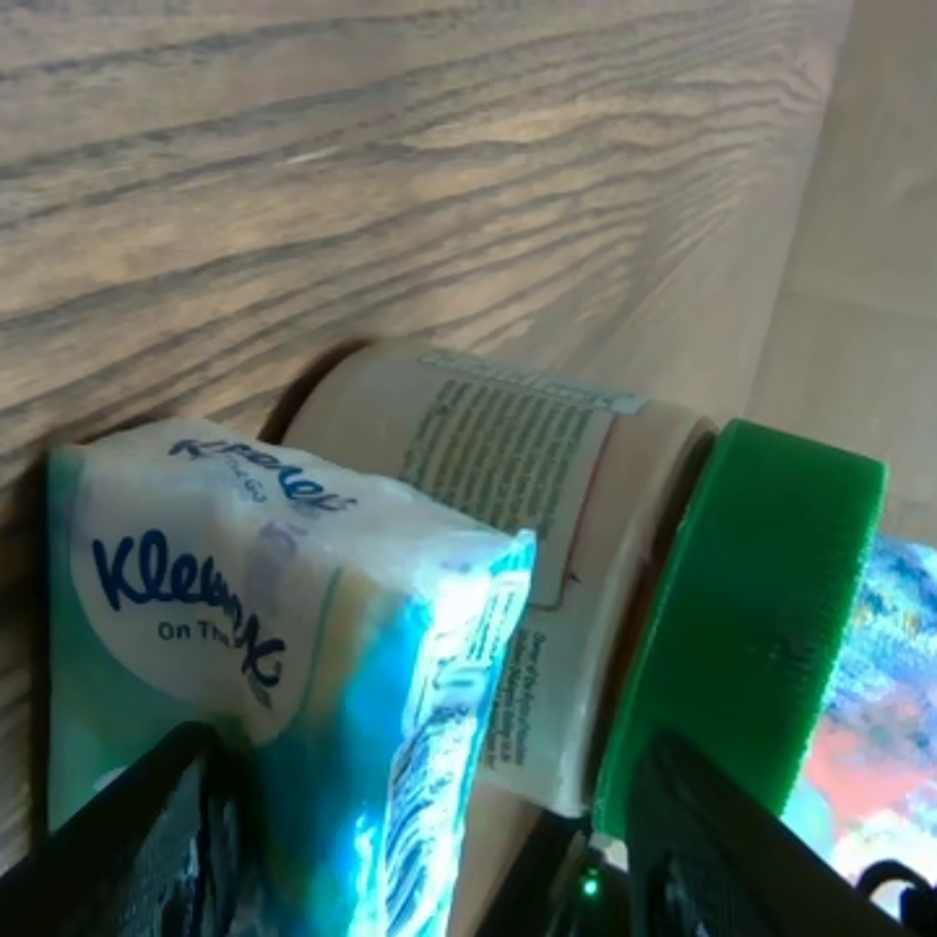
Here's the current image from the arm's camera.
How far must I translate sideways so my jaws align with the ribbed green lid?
Right: 4.3 cm

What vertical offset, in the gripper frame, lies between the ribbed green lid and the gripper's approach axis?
Up: 1.3 cm

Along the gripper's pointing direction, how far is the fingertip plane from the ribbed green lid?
1.4 cm

